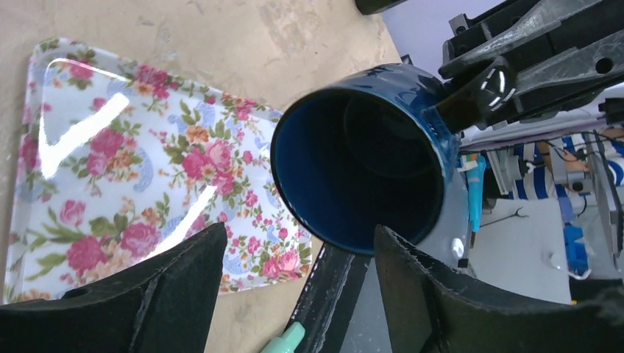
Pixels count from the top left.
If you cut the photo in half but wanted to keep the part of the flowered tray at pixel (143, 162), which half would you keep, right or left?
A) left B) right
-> A
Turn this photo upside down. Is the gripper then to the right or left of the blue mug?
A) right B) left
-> A
